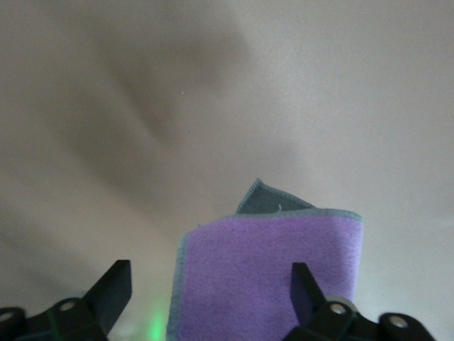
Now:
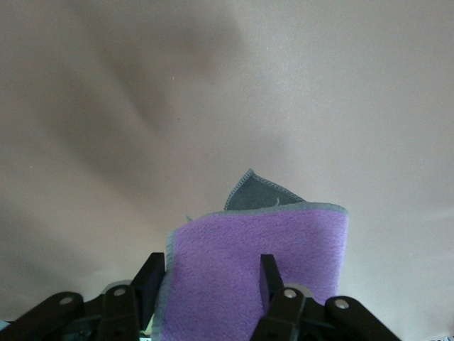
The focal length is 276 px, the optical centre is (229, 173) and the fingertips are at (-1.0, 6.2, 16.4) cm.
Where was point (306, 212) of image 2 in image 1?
[325, 219]
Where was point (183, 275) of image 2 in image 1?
[195, 287]
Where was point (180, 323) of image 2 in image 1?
[194, 339]
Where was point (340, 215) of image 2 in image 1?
[358, 223]
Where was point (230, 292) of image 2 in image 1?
[246, 300]
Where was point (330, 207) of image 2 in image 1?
[348, 214]
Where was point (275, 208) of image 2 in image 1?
[292, 213]
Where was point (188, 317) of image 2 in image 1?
[201, 332]
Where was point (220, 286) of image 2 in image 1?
[235, 295]
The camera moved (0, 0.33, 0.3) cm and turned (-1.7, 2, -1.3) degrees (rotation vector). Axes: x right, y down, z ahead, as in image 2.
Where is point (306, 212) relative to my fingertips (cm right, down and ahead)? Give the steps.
In image 1: (325, 219)
Lens distortion: small
With the camera's turn undone = (325, 219) rotated by (1.7, -2, 1.3) degrees = (313, 212)
Parallax in x = 313 - 306 = 7 px, too small to triangulate
Depth by eye ≈ 21.0 cm
Right of the camera = (x - centre x) * depth / focal length = (306 - 229) * 21.0 / 276 = 5.9 cm
Down from the camera = (y - centre y) * depth / focal length = (212 - 173) * 21.0 / 276 = 3.0 cm
Offset = (right, down, depth) - fingertips = (5.9, 3.0, 21.0) - (-1.0, 6.2, 16.4) = (6.9, -3.2, 4.6) cm
Between the fingers? no
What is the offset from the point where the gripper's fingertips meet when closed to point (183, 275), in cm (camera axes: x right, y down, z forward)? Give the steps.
In image 1: (195, 287)
Lens distortion: small
With the camera's turn undone = (195, 287) rotated by (1.7, -2, 1.3) degrees = (183, 277)
Parallax in y = 277 - 275 = 2 px, too small to triangulate
Depth by eye ≈ 17.5 cm
Right of the camera = (x - centre x) * depth / focal length = (183 - 229) * 17.5 / 276 = -2.9 cm
Down from the camera = (y - centre y) * depth / focal length = (275 - 173) * 17.5 / 276 = 6.5 cm
Offset = (right, down, depth) - fingertips = (-2.9, 6.5, 17.5) - (-1.0, 6.2, 16.4) = (-1.9, 0.3, 1.1) cm
Between the fingers? maybe
